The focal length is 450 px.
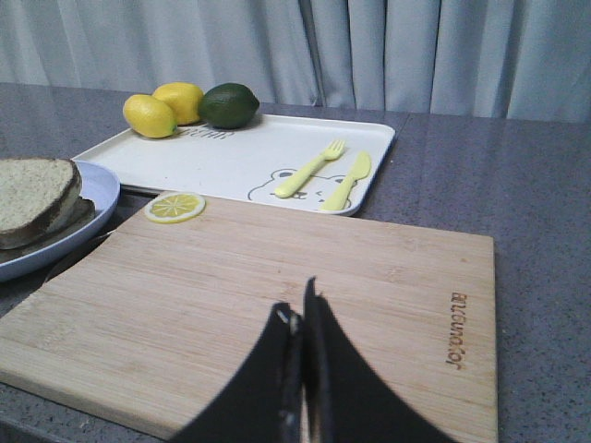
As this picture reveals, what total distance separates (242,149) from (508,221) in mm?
335

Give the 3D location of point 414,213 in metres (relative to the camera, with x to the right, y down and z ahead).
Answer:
(0.122, 0.003, 0.457)

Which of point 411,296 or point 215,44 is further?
point 215,44

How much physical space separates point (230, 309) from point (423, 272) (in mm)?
148

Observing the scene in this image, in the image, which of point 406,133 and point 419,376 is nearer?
point 419,376

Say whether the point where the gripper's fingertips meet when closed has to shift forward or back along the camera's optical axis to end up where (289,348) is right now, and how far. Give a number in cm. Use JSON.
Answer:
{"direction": "back", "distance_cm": 2.8}

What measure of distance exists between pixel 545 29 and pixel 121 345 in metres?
0.635

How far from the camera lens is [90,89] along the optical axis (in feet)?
3.007

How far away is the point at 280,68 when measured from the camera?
77.4cm

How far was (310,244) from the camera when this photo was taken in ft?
1.273

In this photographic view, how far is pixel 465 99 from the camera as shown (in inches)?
27.31

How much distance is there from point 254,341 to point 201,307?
52 mm

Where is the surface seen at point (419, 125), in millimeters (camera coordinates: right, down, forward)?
(187, -125, 671)

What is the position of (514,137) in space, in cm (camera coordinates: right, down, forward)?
(29.8, -9.8, 61.5)

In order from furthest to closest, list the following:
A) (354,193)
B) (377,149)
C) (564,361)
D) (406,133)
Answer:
(406,133), (377,149), (354,193), (564,361)

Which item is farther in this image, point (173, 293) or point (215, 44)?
point (215, 44)

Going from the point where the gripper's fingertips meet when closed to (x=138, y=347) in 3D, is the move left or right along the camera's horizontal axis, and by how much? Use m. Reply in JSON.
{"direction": "left", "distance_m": 0.103}

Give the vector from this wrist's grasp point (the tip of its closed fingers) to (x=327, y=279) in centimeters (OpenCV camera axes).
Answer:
(2.4, 2.0, 23.1)

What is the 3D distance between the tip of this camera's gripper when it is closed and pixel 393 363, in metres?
0.180

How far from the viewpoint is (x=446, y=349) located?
28.3 centimetres

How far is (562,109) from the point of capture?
0.654 m

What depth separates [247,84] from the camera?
0.805 meters

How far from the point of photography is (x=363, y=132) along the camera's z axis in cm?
64.2

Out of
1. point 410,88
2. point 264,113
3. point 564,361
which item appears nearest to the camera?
point 564,361

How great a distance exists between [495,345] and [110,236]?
321 millimetres

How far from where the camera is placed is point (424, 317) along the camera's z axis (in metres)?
0.307

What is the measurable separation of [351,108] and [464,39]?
0.195m
